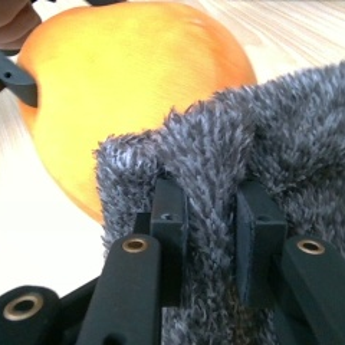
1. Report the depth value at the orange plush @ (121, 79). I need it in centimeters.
About 14.2 cm.
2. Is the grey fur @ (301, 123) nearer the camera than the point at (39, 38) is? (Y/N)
Y.
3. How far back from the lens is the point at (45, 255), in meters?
About 0.205 m.
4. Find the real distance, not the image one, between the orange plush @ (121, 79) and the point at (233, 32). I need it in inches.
About 6.3 in.
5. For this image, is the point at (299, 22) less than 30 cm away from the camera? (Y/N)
Y.
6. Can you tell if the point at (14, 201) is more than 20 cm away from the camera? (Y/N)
Y.
